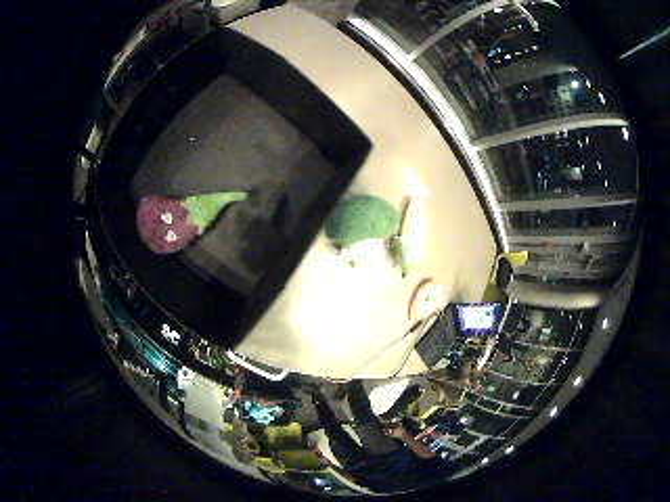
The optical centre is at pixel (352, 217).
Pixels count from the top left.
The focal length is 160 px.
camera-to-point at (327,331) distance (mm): 323
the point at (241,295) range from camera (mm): 238
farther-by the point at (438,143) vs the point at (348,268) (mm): 189
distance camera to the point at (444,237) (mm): 547
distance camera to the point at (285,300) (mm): 288
